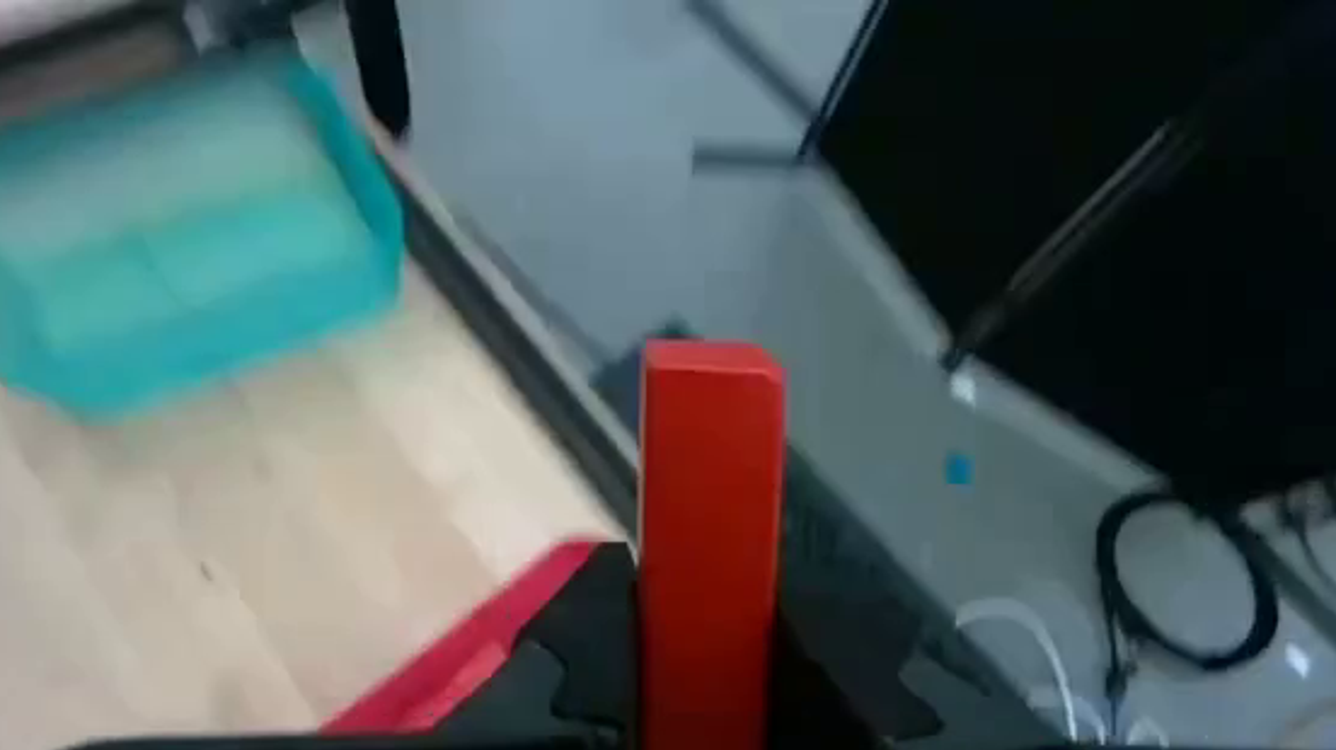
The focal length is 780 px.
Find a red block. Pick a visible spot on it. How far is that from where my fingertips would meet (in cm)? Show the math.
Where the fingertips would meet: at (707, 571), depth ~ 10.9 cm
Red block: at (710, 569), depth ~ 8.1 cm
Forward = object depth - fingertip depth = 8.1 - 10.9 = -2.8 cm
Right of the fingertips ~ -0.2 cm
Down from the fingertips ~ -0.5 cm
Distance = sqrt(forward**2 + right**2 + down**2) = sqrt((-2.8)**2 + (-0.2)**2 + (-0.5)**2) = 2.9 cm
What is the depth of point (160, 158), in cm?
40.9
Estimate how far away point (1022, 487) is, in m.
1.410
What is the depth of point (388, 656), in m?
0.345
